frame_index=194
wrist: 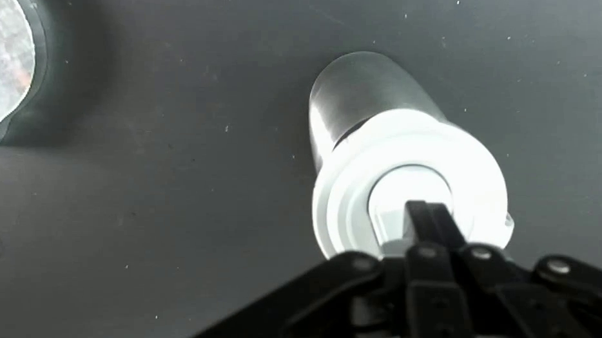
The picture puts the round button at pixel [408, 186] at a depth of 19.8 cm.
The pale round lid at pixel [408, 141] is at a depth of 19.2 cm.
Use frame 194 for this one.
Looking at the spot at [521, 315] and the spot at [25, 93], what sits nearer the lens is the spot at [521, 315].
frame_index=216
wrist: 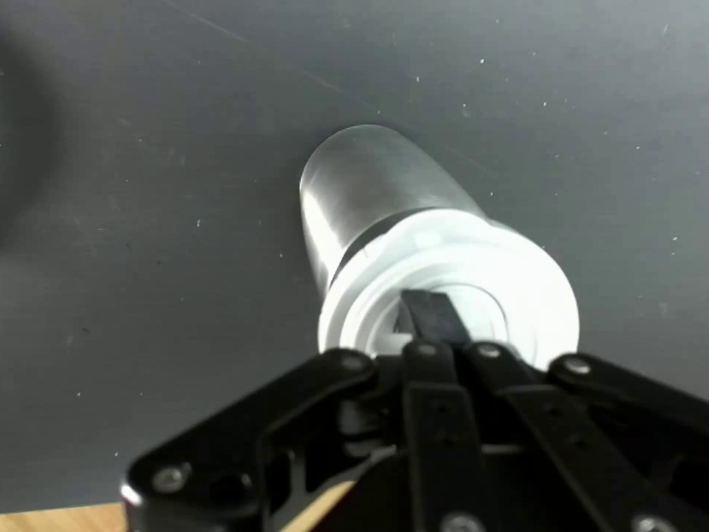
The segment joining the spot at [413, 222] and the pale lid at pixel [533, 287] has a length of 4.3 cm.
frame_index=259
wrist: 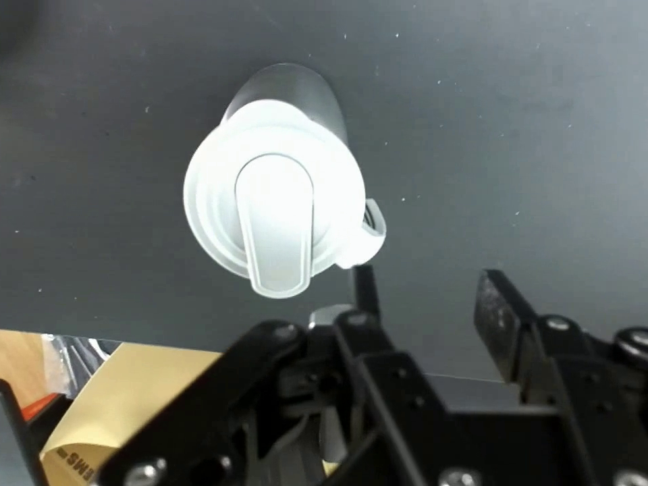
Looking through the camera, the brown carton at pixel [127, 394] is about 81.7 cm away.
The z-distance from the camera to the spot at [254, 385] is 10.0 cm.
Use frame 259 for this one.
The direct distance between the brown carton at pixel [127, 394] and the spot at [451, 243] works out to 59.9 cm.
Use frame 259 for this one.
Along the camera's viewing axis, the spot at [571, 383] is 9.4 cm out.
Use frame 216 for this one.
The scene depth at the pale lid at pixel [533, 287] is 17.3 cm.
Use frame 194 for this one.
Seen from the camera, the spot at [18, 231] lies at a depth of 48.5 cm.
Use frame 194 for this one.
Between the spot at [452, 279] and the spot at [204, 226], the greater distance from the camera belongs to the spot at [204, 226].
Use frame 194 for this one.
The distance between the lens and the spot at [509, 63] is 41.1 cm.
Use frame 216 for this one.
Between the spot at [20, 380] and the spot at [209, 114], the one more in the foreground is the spot at [209, 114].
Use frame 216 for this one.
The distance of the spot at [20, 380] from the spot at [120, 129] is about 22.5 cm.
